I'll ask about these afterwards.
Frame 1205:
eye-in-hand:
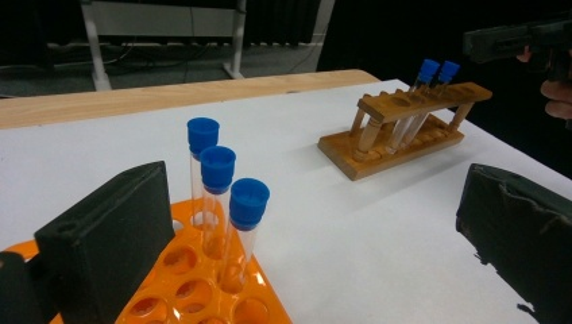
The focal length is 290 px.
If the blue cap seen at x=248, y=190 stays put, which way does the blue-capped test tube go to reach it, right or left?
left
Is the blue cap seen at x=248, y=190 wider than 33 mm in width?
no
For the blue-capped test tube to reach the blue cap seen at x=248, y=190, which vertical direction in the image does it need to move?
down
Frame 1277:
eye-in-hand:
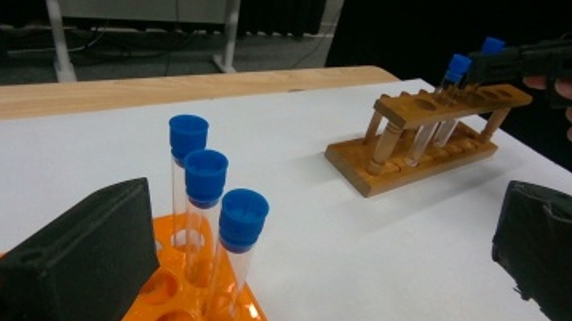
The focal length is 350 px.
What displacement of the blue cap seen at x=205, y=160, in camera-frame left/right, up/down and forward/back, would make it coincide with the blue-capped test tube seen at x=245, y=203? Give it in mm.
17 mm to the right / 16 mm down / 13 mm back
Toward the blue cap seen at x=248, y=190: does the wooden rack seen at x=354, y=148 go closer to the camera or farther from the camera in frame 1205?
closer
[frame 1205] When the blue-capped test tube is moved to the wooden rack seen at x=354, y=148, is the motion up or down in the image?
down
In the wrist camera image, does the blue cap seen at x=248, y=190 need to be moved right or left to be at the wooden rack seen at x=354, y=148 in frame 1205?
right
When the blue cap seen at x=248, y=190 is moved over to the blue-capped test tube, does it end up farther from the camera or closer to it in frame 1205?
farther
